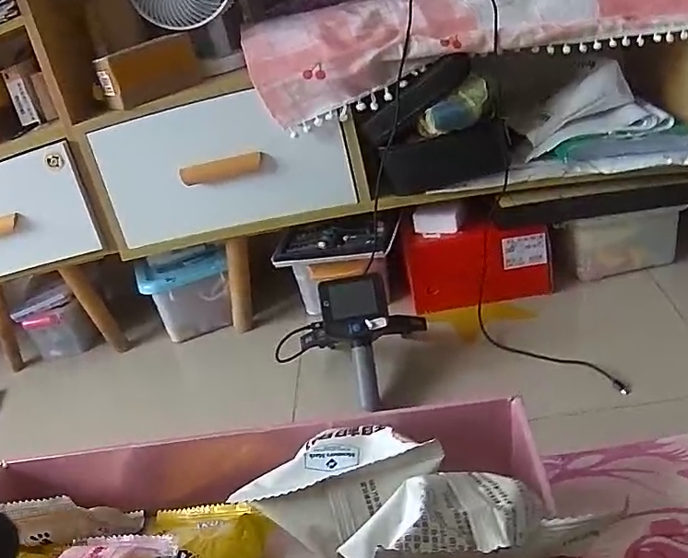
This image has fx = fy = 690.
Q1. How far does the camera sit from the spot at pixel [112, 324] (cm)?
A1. roughly 114.2 centimetres

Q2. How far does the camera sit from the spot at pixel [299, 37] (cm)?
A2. roughly 94.7 centimetres

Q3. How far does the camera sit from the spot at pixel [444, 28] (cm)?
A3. roughly 91.5 centimetres

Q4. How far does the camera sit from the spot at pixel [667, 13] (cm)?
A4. roughly 88.8 centimetres

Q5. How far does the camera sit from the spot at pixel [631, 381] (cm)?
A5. roughly 85.0 centimetres

